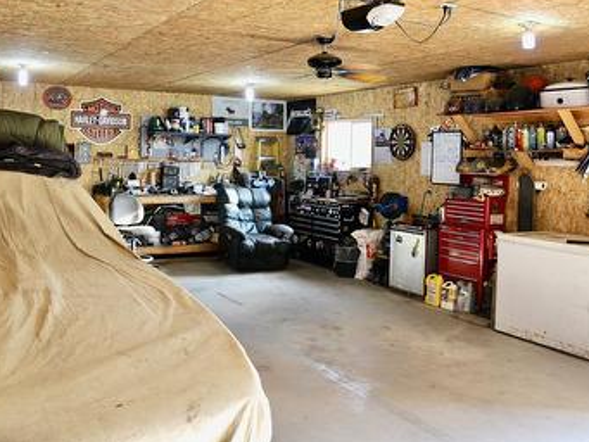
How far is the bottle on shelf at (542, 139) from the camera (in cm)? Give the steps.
Endpoints: (540, 125), (542, 149)
True size ≈ 21.6 cm
Apparent size = √((542 − 540)² + (149 − 125)²) = 24 px
Focal length ≈ 530 px
Depth = focal length × true size ÷ apparent size = 530 × 21.6 ÷ 24 = 477.0 cm
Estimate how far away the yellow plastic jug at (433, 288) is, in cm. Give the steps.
Endpoints: (435, 273), (431, 305)
True size ≈ 32.0 cm
Apparent size = √((435 − 431)² + (305 − 273)²) = 32 px
Depth = focal length × true size ÷ apparent size = 530 × 32.0 ÷ 32 = 530.0 cm
